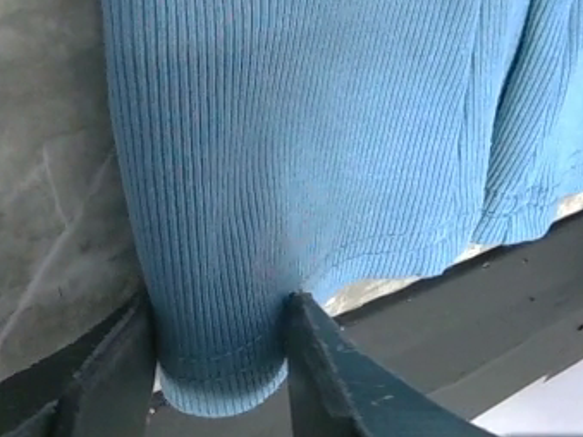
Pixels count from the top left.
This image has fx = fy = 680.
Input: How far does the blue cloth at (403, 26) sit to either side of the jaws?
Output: Right 4 cm.
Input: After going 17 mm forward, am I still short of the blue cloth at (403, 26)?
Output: Yes.
